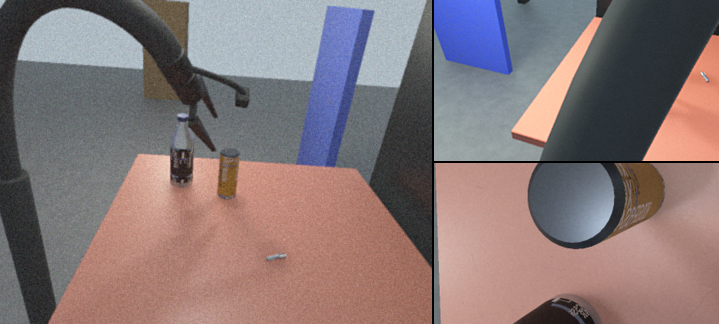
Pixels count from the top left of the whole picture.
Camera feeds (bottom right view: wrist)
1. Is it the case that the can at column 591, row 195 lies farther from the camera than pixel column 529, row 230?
No
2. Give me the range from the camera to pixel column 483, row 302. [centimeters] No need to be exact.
The depth is 37cm.
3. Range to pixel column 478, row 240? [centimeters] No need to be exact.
Roughly 36cm.
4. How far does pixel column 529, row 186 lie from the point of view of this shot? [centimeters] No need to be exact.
Roughly 18cm from the viewpoint.
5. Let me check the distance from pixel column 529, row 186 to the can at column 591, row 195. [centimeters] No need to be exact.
I'd say 4cm.
